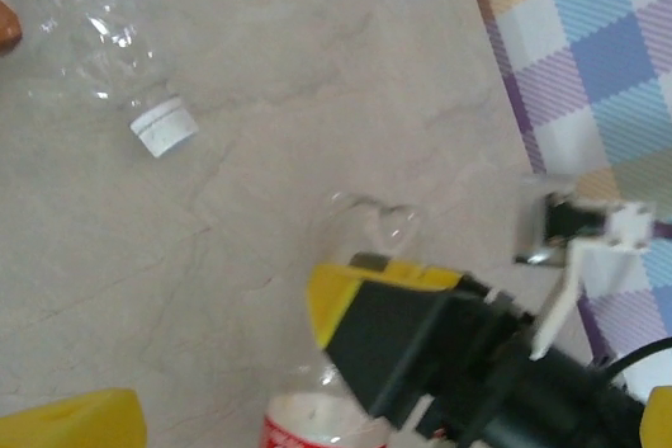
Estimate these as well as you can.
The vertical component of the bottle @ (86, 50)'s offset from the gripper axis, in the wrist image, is 4 centimeters up.
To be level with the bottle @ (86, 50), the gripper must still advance 24 centimeters.
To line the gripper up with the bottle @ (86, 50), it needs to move 18 centimeters left.
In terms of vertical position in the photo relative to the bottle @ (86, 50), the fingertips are further down.
